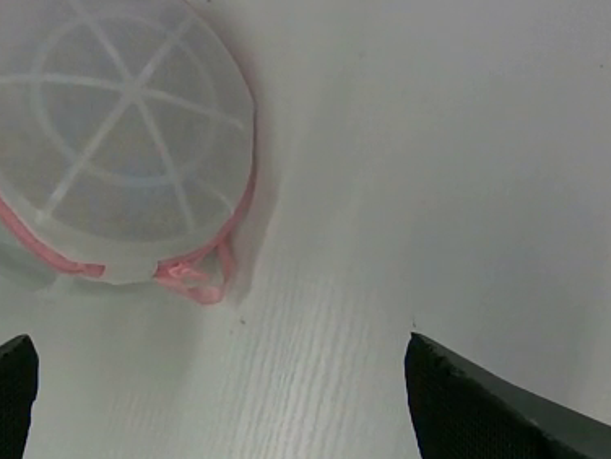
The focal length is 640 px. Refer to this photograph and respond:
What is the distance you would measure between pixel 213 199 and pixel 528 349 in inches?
6.08

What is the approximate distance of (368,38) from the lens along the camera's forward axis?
13.20 inches

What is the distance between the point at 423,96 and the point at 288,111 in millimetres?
70

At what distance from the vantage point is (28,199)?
256mm

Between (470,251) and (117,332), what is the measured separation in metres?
0.19

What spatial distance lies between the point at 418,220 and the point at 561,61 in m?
0.09

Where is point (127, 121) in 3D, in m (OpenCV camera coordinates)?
(-0.081, -0.049, 0.282)

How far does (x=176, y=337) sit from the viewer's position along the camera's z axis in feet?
1.10

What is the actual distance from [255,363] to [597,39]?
0.703ft

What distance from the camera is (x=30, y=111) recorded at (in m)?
0.26

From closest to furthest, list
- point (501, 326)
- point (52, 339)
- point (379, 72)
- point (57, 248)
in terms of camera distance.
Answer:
1. point (57, 248)
2. point (501, 326)
3. point (379, 72)
4. point (52, 339)

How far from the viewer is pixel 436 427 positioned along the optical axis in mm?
132

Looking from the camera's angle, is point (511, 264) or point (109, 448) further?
point (109, 448)

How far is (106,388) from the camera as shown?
1.131 ft

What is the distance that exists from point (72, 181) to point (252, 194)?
0.10 metres

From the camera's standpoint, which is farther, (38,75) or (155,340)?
(155,340)

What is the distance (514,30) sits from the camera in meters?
0.31

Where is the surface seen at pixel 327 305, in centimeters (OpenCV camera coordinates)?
(1.0, 3.7, 31.2)

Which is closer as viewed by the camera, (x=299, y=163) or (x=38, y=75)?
(x=38, y=75)

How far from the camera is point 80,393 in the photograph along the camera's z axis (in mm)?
350

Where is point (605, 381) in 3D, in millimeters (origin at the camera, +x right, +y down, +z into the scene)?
(120, 61, 267)

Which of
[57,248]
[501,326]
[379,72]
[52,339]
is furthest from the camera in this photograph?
[52,339]

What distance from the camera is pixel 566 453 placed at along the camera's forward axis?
0.09m
